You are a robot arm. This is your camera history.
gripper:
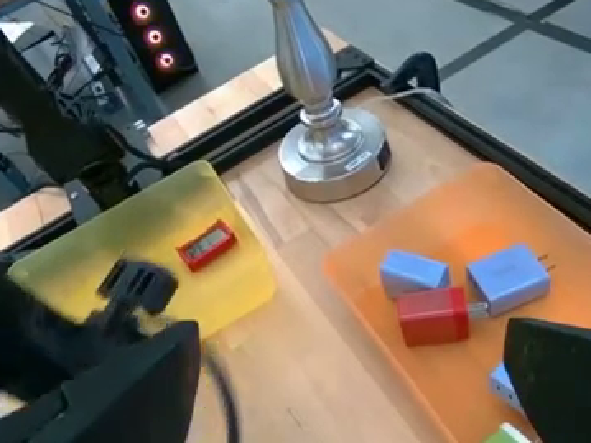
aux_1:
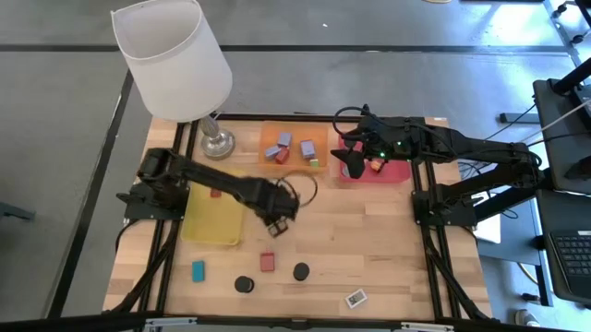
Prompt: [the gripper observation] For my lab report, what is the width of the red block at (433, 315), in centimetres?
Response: 5.5

